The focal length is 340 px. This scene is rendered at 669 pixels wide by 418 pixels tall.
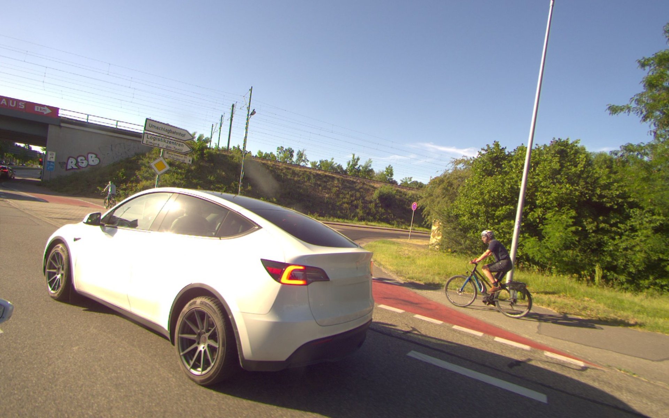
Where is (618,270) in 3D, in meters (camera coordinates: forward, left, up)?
(11.85, -9.76, -1.72)

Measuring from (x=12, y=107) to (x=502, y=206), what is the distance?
43.4 m

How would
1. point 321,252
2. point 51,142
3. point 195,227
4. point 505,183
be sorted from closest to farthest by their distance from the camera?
point 321,252, point 195,227, point 505,183, point 51,142

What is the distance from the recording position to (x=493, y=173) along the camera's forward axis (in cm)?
1605

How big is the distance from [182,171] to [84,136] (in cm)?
1145

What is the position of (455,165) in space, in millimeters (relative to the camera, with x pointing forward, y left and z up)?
(16976, -5901, 2498)

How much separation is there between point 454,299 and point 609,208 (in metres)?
8.79

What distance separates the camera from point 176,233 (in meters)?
3.45

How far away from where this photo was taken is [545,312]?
8.26 metres

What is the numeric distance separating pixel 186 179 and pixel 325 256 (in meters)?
35.2

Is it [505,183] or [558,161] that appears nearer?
[558,161]

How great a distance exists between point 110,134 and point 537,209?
132 feet

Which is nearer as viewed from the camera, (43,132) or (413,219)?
(43,132)

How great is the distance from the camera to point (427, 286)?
1033 centimetres

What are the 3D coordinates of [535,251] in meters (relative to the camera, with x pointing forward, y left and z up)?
(12.03, -6.98, -1.12)

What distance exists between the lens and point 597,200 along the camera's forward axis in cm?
1252

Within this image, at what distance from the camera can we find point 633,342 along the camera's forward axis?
6499 mm

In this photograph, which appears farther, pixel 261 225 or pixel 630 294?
pixel 630 294

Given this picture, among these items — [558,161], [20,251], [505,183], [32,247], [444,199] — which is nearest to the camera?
[20,251]

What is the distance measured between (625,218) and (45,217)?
2292cm

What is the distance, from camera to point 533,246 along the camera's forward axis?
12.3 meters

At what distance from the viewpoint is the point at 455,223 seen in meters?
15.3

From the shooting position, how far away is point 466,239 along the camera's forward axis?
51.0ft
